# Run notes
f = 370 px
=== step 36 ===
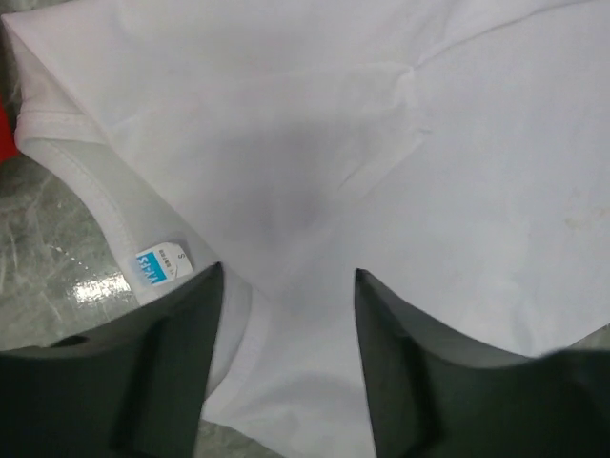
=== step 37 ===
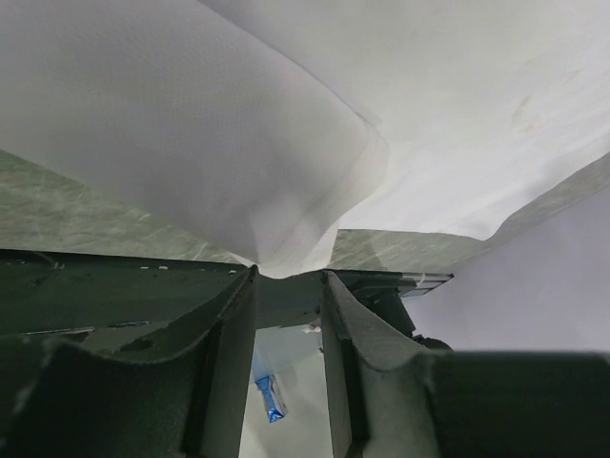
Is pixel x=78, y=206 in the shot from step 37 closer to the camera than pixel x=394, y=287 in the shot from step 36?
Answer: Yep
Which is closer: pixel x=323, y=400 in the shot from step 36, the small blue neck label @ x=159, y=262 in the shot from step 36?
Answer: small blue neck label @ x=159, y=262 in the shot from step 36
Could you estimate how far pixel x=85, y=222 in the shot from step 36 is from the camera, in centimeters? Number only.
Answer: 21.5
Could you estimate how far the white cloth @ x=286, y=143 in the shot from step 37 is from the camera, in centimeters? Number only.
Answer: 14.7
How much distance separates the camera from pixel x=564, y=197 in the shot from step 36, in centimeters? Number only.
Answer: 31.3
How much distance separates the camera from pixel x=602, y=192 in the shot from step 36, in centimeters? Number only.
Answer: 32.4
